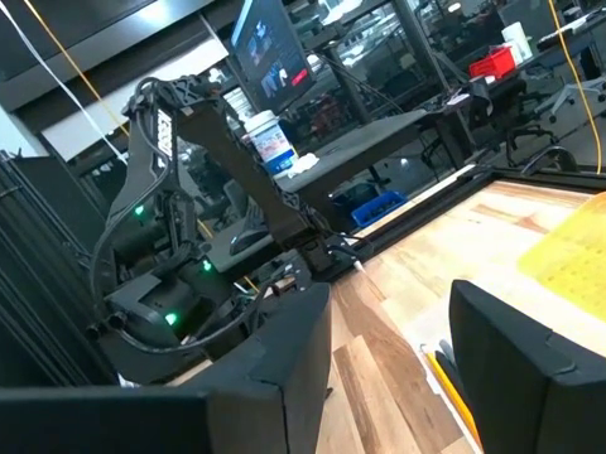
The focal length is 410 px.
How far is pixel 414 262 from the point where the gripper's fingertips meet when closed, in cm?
54.2

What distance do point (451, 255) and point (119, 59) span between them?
11.612ft

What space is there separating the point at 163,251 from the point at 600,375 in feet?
1.274

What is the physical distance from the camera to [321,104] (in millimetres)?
3252

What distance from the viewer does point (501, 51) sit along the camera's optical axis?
2.199 metres

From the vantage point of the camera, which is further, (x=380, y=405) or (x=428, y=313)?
(x=428, y=313)

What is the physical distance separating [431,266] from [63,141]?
3.680m

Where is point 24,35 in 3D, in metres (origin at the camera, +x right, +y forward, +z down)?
(-2.021, 3.226, -1.402)

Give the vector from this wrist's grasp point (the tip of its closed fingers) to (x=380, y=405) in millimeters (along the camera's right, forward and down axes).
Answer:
(54, 288, 157)

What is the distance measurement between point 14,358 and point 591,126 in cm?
424.6

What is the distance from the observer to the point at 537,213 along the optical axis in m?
0.544

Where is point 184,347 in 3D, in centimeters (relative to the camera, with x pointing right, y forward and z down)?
(-9.2, 33.6, 9.5)

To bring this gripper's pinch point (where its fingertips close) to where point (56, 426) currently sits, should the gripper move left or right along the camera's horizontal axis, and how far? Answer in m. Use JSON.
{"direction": "left", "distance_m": 0.044}

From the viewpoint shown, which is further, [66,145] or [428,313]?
[66,145]

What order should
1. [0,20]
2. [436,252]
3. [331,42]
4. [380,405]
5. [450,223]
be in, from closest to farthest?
[380,405] → [436,252] → [450,223] → [331,42] → [0,20]

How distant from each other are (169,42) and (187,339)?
358.1 centimetres

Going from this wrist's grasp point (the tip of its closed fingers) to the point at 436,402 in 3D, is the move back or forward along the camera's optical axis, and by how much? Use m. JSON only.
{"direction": "forward", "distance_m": 0.248}

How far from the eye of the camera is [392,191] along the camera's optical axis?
352.0cm

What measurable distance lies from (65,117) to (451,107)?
300.0 centimetres

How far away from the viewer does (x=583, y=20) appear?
2181 mm

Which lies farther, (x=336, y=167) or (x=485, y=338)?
(x=336, y=167)

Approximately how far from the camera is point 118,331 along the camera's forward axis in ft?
1.127

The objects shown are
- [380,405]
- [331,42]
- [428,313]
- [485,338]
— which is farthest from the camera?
[331,42]

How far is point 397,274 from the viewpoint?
624mm

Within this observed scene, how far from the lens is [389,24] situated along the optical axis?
11.672 feet

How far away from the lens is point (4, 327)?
2664 millimetres

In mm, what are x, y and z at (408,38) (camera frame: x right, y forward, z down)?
(933, 3498, -1660)
